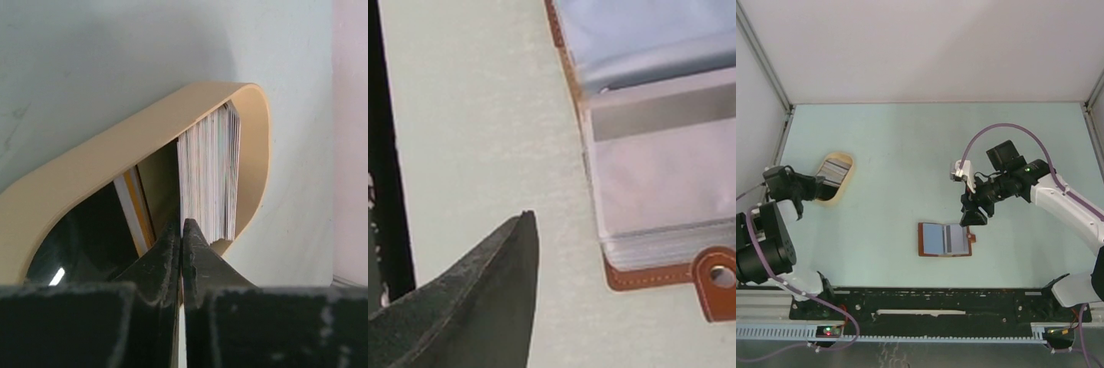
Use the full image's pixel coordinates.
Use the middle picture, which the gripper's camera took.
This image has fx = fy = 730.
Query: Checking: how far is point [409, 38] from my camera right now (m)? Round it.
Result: Its depth is about 0.33 metres.
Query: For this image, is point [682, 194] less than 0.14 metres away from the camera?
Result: nope
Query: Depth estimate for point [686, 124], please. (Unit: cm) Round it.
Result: It's roughly 27 centimetres from the lens.
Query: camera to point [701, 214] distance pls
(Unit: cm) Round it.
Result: It's about 26 centimetres away.
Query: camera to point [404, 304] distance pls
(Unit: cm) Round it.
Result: Looks like 10 centimetres.
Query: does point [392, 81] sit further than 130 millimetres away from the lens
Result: yep
